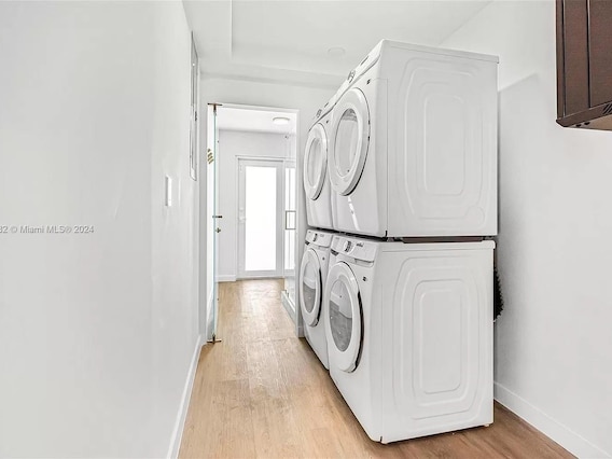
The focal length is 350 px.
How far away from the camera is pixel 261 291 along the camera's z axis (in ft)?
16.1

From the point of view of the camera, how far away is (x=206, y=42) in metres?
2.37

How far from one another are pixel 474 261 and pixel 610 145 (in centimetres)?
73

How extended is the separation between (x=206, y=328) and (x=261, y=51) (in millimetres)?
2312

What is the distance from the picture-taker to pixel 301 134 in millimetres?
3152

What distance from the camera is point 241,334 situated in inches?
125

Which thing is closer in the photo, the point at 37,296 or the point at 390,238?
the point at 37,296

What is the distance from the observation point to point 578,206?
1590 millimetres

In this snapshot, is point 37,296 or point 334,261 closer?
point 37,296

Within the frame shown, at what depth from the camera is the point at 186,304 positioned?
2.12 metres

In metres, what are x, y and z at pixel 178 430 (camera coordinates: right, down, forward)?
(-0.60, 0.95, 1.65)

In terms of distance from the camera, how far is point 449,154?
174 cm

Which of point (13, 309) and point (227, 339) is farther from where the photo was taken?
point (227, 339)

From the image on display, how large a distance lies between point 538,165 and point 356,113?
967 mm

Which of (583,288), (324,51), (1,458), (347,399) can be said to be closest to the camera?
(1,458)

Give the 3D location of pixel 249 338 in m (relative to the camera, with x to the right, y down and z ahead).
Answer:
(-0.50, 0.96, 3.06)

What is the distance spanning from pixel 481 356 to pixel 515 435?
40 centimetres

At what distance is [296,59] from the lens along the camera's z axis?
9.61ft

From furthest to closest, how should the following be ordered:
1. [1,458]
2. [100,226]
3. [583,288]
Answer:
1. [583,288]
2. [100,226]
3. [1,458]

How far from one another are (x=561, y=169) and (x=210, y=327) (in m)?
2.70

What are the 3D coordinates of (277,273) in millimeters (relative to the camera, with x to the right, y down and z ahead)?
(-481, 734, 5889)

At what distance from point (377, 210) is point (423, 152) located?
373mm

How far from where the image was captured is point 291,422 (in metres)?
1.84
